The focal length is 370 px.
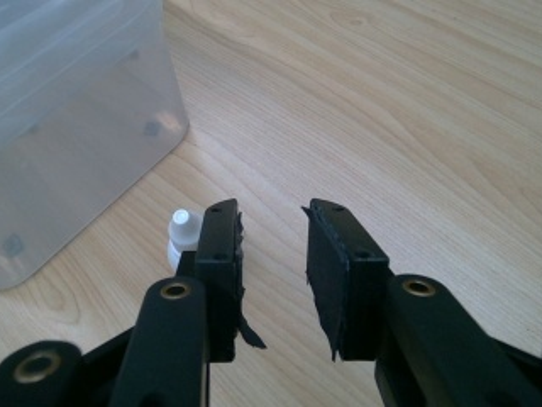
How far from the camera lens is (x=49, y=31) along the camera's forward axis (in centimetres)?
13.8

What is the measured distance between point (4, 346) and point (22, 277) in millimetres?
39

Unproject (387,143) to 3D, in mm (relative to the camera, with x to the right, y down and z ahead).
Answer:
(77, -40, 252)

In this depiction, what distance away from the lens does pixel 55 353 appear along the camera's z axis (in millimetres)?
54

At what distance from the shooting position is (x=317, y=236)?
95mm

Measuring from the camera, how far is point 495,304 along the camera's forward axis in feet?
0.672

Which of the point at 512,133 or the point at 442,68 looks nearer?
the point at 512,133

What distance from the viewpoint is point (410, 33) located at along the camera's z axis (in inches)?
11.73

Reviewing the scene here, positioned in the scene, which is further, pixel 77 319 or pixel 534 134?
pixel 534 134

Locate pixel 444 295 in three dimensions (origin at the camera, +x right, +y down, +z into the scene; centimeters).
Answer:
(3.1, 1.7, 6.9)

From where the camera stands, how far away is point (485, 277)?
0.211 m

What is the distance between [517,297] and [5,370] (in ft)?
0.762

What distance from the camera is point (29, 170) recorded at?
0.546ft

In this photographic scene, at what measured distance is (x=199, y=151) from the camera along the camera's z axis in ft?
0.825

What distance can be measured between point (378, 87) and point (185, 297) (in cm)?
24.9

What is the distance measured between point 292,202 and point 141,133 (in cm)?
10.1

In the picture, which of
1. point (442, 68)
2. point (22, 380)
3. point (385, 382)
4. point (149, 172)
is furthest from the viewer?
point (442, 68)

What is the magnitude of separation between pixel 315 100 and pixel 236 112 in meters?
0.058

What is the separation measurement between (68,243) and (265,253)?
0.406 feet

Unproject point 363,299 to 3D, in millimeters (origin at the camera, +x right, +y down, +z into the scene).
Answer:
(18, 19, 76)

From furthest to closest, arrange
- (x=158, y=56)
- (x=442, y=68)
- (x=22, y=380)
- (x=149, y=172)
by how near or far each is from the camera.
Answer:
(x=442, y=68), (x=149, y=172), (x=158, y=56), (x=22, y=380)

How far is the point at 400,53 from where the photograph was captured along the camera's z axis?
0.288 meters

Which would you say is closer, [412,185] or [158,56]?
[158,56]
